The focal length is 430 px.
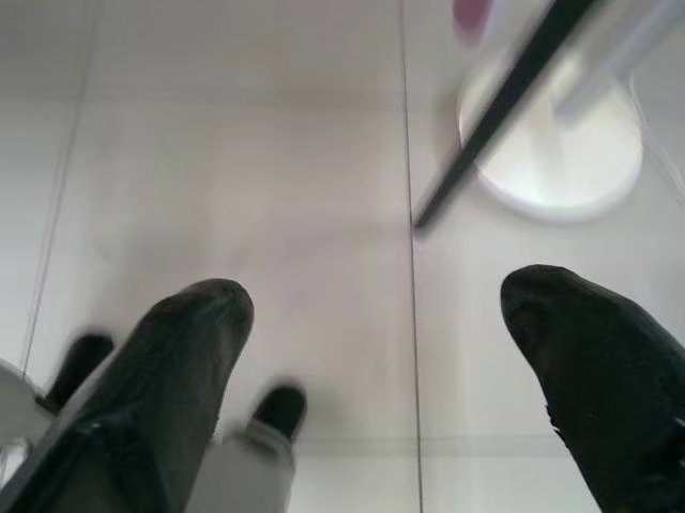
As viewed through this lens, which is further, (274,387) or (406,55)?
(406,55)

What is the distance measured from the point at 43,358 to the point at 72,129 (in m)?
0.400

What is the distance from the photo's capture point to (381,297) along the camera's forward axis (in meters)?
0.659

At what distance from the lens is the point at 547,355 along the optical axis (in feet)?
0.281

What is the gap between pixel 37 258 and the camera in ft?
2.117

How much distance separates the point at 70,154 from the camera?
0.728 metres

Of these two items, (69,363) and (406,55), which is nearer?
(69,363)

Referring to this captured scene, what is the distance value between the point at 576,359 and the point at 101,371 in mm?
77

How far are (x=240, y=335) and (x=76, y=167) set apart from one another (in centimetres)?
76.6

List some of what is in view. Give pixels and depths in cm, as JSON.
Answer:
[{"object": "thin black leg", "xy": [504, 106], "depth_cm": 30.1}]

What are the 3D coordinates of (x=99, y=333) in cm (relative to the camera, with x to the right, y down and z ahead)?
(-34.4, 11.6, 60.9)

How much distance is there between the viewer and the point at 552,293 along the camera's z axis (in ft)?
0.277

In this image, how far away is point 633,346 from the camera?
66 mm

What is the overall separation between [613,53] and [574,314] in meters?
0.606

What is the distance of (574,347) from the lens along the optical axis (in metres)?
0.077

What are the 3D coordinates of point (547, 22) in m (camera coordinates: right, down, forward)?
(0.114, -0.128, 0.241)

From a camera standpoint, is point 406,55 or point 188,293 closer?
point 188,293

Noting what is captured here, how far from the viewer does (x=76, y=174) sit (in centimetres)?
71.2
